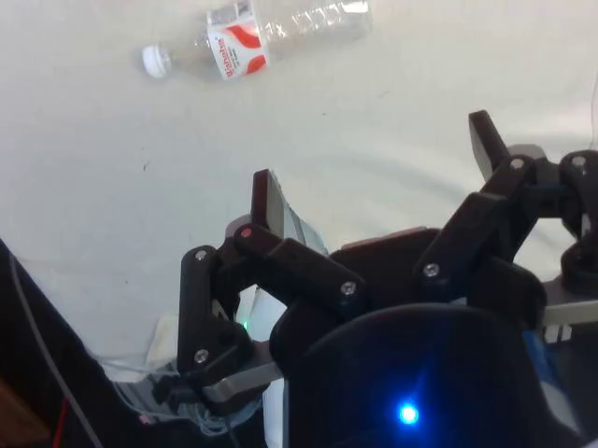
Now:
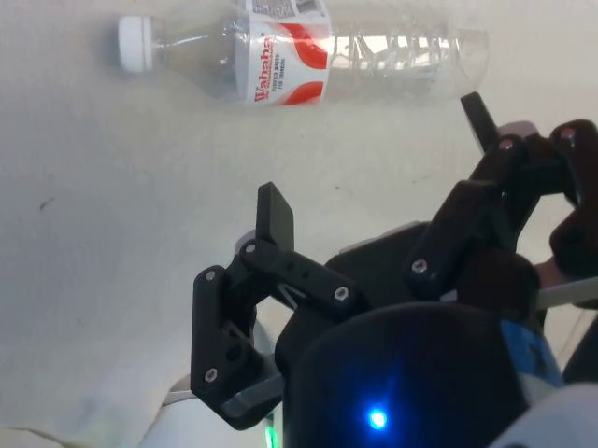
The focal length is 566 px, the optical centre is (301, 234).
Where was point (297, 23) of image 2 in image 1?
[235, 25]
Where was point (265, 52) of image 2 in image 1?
[221, 48]
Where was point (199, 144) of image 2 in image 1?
[219, 107]
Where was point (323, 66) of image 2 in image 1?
[259, 45]
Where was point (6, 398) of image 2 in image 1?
[160, 294]
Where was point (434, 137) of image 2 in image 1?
[380, 62]
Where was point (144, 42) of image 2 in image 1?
[157, 60]
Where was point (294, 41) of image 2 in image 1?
[236, 36]
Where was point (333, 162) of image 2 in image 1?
[312, 98]
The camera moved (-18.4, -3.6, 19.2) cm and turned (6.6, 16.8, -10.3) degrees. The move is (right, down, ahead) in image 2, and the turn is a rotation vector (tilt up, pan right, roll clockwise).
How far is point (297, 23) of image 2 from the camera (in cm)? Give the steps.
In image 1: (235, 25)
Lens distortion: small
With the camera's turn undone = (235, 25) rotated by (-6.6, -16.8, 10.3) degrees = (98, 61)
Parallax in x = 98 - 297 = -199 px
Pixels from centre = 98 - 301 = -203 px
Depth = (focal length * move right - pixels from centre * move ahead) / parallax = (566 * (-18.4) - (-203) * 19.2) / (-199) = (-10414.4 - (-3897.6)) / (-199) = -6516.8 / (-199) = 32.7 cm
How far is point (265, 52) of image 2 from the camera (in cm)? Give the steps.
In image 1: (221, 48)
Lens distortion: small
With the camera's turn undone = (221, 48) rotated by (-6.6, -16.8, 10.3) degrees = (78, 79)
Parallax in x = 78 - 265 = -187 px
Pixels from centre = 78 - 301 = -223 px
Depth = (focal length * move right - pixels from centre * move ahead) / parallax = (566 * (-18.4) - (-223) * 19.2) / (-187) = (-10414.4 - (-4281.6)) / (-187) = -6132.8 / (-187) = 32.8 cm
